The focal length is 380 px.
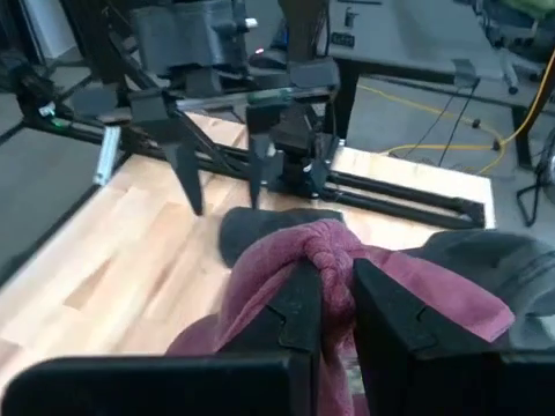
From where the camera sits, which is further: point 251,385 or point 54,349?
point 54,349

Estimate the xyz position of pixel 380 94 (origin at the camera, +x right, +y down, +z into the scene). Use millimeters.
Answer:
(780, -857, 2769)

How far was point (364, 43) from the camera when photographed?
0.952 meters

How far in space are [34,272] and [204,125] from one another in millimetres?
480

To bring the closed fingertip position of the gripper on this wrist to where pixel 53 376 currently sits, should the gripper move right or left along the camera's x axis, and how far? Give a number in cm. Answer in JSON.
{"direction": "left", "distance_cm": 3.9}

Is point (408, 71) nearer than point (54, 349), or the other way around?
point (54, 349)

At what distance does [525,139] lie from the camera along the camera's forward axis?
2326mm

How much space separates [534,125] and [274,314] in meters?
3.047

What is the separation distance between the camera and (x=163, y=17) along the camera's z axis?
0.695ft

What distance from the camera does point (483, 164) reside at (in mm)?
2211

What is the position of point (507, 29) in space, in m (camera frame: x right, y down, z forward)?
(1.806, -1.408, 2.809)

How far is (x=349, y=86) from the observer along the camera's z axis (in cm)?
98.5

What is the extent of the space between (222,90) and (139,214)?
1.690 ft

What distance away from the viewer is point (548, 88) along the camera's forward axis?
209.9 cm

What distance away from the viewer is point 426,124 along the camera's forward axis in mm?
2515

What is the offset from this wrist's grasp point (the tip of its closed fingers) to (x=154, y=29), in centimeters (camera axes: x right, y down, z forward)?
(-8.8, -12.0, 10.9)

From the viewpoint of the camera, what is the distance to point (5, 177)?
208.1 centimetres

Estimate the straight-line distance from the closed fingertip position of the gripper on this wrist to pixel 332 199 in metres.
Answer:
0.644

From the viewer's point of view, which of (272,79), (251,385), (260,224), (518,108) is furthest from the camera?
(518,108)

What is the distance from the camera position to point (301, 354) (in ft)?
0.181

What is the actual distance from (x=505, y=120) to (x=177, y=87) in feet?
9.558

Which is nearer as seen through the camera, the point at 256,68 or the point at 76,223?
the point at 256,68

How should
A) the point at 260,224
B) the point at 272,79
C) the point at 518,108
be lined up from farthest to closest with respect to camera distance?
the point at 518,108 > the point at 260,224 > the point at 272,79

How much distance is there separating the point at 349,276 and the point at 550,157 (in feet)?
6.887

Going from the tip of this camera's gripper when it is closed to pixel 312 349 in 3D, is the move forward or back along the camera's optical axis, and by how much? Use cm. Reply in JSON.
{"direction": "back", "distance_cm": 4.8}

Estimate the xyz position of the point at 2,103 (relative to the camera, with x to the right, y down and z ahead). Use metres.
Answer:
(-1.812, -0.693, 2.587)

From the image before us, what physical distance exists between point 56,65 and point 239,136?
2772mm
